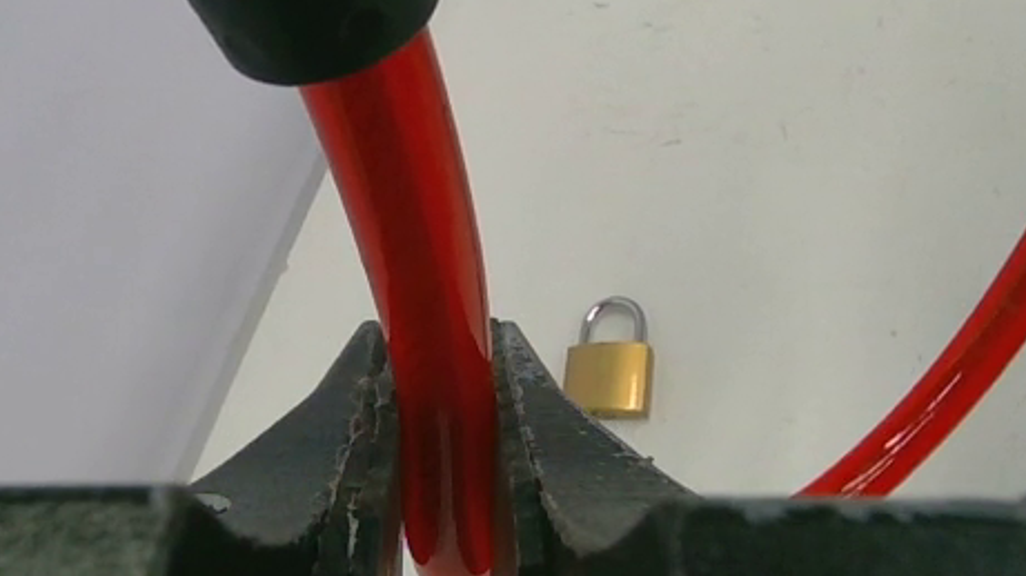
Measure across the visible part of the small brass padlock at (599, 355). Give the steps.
Real size ~ 4.7 cm
Edge pixels: (568, 353), (652, 359)
Size in pixels = sqrt((652 - 568)**2 + (359 - 353)**2) = 84 px
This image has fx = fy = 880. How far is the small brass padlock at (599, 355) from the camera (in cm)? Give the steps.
Depth = focal length * real size / size in pixels = 880 * 4.7 / 84 = 49.2 cm
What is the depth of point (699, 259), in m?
0.501
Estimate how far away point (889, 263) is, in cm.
44.6
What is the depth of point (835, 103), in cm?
50.9
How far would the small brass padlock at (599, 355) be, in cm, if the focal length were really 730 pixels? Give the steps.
Depth = focal length * real size / size in pixels = 730 * 4.7 / 84 = 40.8 cm
